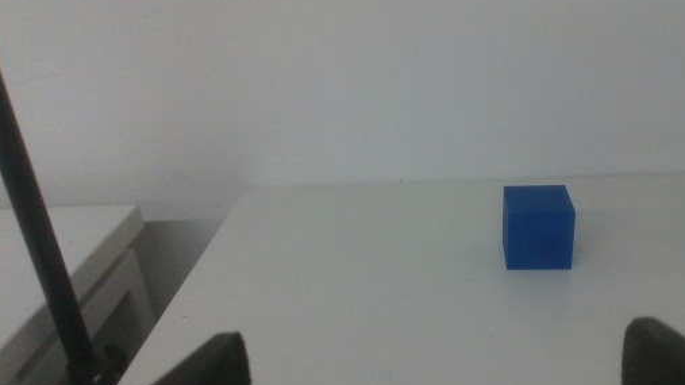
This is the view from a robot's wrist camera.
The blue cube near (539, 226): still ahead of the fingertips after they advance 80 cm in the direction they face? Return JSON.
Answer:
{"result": false}
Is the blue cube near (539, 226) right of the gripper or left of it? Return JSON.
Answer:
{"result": "right"}
